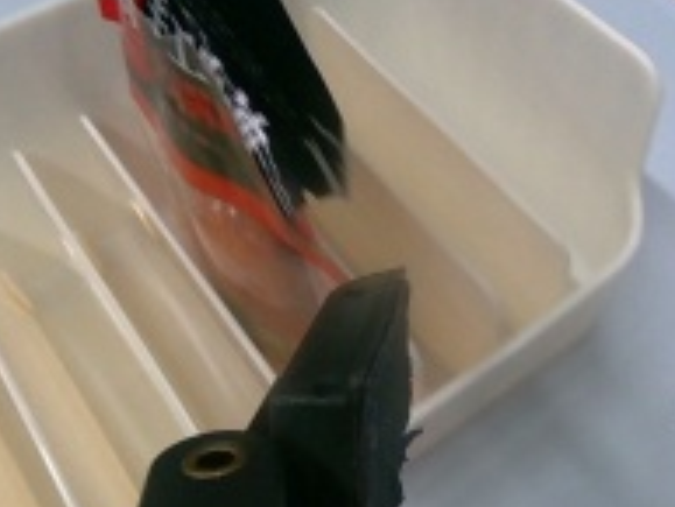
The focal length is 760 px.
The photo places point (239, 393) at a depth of 24.8 cm.
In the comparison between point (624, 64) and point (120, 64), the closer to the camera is point (624, 64).
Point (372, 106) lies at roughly 26.0 cm from the camera.
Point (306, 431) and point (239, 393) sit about 18.0 cm from each other.
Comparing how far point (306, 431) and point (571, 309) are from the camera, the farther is point (571, 309).
